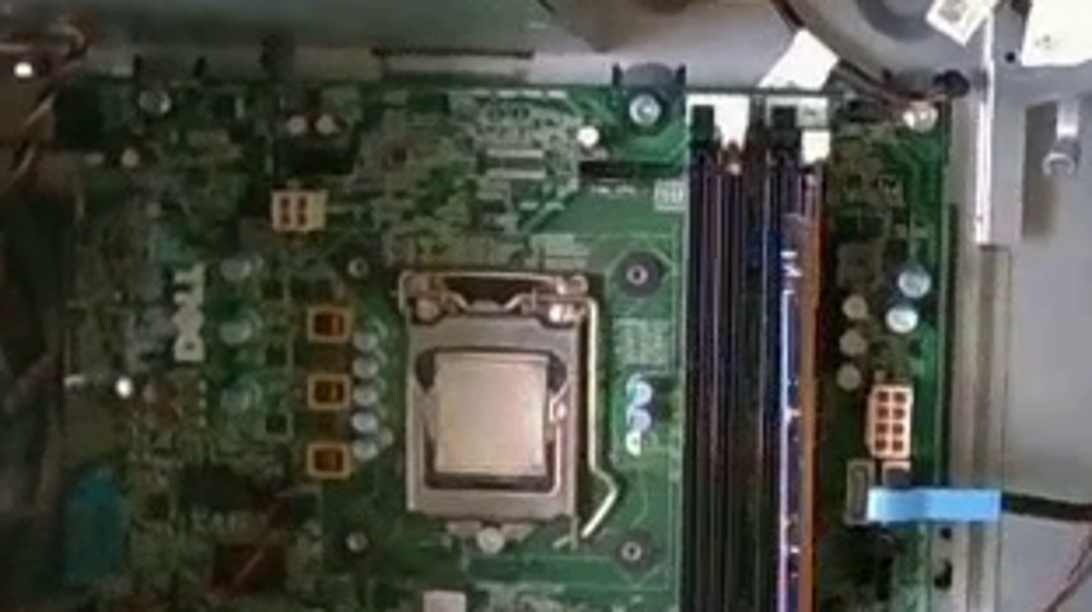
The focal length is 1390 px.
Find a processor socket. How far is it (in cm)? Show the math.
Location: (495, 337)
Edge pixels: (495, 274), (495, 519)
Size in the image = 519 - 274 = 245 px
Actual size ≈ 6.5 cm
Distance = focal length × actual size / size in the image = 1390 × 6.5 / 245 = 36.9 cm
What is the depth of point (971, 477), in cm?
38.3
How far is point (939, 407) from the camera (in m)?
0.38
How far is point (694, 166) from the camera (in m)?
0.36
